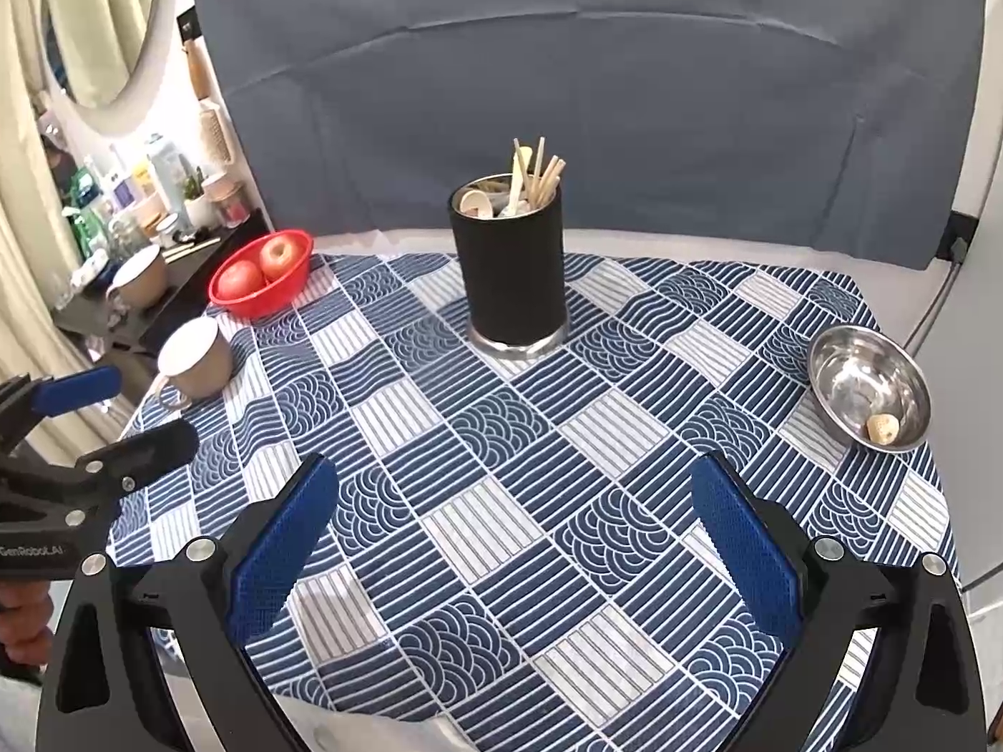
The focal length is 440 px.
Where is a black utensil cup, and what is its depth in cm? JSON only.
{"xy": [511, 259], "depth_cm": 38.4}
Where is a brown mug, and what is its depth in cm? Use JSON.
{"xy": [194, 359], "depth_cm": 42.1}
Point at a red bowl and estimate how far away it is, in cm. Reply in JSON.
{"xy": [277, 295], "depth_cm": 54.2}
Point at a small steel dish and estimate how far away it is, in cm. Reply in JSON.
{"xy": [861, 376], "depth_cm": 36.0}
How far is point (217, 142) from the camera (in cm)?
58.9
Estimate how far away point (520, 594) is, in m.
0.28
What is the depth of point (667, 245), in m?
0.57
